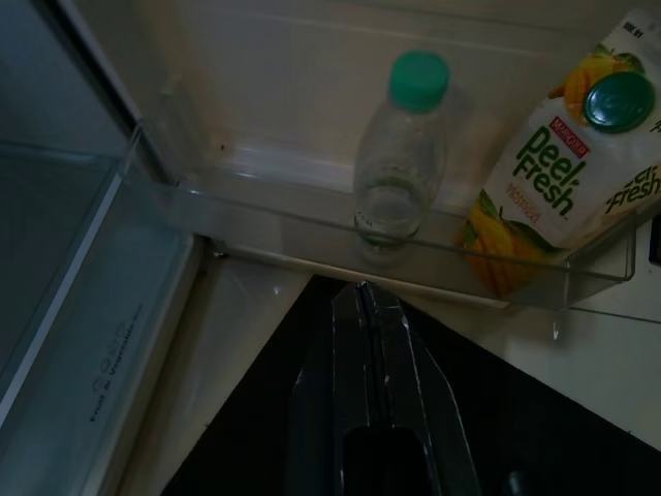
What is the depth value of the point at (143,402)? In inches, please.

25.8

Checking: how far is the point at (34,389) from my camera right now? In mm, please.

445

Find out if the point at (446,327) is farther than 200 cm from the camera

Nope.

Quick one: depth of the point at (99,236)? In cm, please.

49.3

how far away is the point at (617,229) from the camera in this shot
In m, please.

0.279

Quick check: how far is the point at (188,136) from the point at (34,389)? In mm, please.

320

